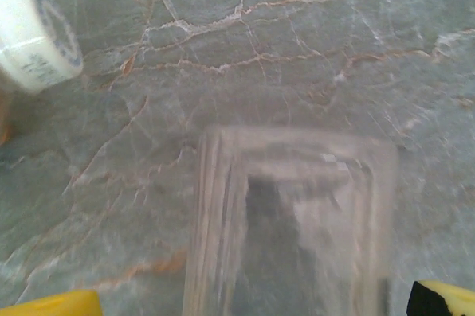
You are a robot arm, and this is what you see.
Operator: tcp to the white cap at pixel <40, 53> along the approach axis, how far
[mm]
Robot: 32mm.
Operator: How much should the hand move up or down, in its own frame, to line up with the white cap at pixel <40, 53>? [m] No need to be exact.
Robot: Up: 0.07m.
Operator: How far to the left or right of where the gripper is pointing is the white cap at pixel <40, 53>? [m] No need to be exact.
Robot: Left: 0.07m.
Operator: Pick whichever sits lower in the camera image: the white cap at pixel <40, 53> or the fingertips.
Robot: The fingertips.
